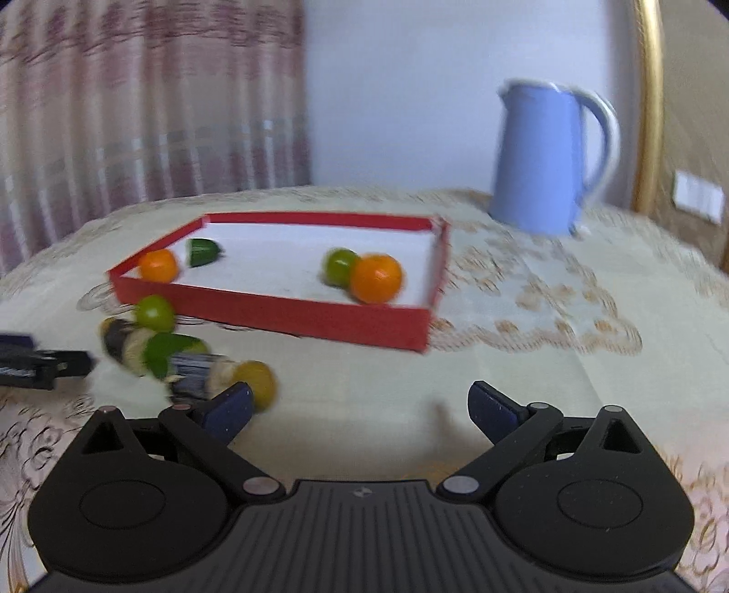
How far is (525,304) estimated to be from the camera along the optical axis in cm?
27.2

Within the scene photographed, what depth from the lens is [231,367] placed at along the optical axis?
17.6cm

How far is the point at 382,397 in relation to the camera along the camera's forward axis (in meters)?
0.192

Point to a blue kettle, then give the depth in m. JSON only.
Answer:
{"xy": [551, 158], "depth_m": 0.394}

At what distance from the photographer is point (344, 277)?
0.934ft

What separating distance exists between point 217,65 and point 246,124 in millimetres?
284

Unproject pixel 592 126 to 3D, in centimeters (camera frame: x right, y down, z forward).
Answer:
(66.7, -51.3, 72.0)

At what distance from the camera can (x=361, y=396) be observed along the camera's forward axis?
0.192 meters

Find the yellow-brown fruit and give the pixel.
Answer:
[258,381]

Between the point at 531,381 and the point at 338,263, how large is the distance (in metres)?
0.177

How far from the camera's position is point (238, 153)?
1109 millimetres

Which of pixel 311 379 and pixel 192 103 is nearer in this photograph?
pixel 311 379

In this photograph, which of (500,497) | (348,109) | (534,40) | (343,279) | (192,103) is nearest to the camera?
(500,497)

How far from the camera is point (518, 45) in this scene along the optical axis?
731mm

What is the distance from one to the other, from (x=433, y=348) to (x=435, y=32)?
1128 mm

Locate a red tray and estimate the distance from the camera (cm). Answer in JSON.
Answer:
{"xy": [292, 311], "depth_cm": 22.8}

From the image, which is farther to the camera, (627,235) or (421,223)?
(627,235)

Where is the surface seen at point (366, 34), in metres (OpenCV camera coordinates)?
(0.017, -0.978, 0.957)

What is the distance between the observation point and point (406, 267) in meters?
0.329

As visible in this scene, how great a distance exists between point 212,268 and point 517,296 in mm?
307
